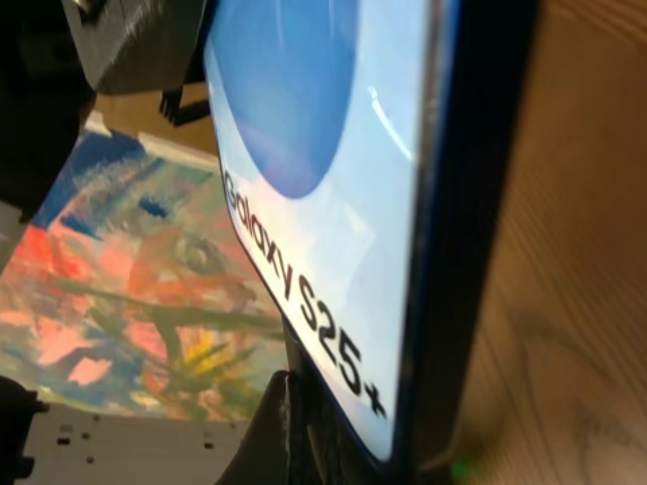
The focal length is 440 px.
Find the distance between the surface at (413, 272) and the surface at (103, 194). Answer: 91.2 cm
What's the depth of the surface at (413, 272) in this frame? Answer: 4.0 cm
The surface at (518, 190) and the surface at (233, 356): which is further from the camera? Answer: The surface at (233, 356)
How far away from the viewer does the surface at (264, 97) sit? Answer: 6.0 cm
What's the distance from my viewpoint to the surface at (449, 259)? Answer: 3.9 cm
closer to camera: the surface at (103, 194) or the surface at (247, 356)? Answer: The surface at (103, 194)
